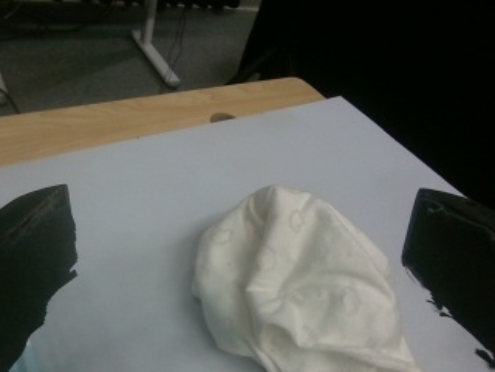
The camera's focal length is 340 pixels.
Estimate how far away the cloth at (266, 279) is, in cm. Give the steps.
True span ≈ 14.0 cm
Opposite edges: (194, 279), (389, 279)
Span in the image = 389 − 194 = 195 px
Depth = focal length × true span ÷ span in the image = 340 × 14.0 ÷ 195 = 24.4 cm
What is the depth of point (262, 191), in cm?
27.1
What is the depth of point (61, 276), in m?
0.079
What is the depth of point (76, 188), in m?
0.321
